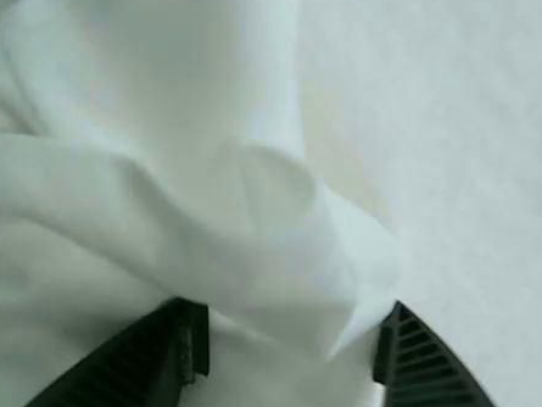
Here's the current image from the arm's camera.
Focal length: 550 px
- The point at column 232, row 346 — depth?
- The camera is separated from the point at column 232, row 346 by 12.6 cm.
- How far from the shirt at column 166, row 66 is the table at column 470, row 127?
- The actual distance between the table at column 470, row 127 and the shirt at column 166, row 66 is close to 6.2 cm.
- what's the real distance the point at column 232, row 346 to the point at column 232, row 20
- The segment joining the point at column 232, row 346 and the point at column 232, row 20 has a length of 7.1 cm.
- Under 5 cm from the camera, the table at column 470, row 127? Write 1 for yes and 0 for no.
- 0
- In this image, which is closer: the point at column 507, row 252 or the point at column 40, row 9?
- Measured from the camera, the closer of the point at column 507, row 252 and the point at column 40, row 9 is the point at column 40, row 9.
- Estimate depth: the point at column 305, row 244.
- In camera coordinates, the point at column 305, row 244 has a depth of 11.4 cm.
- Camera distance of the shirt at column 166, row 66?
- The shirt at column 166, row 66 has a depth from the camera of 10.7 cm.
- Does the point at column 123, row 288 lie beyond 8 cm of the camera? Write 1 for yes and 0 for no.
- 1
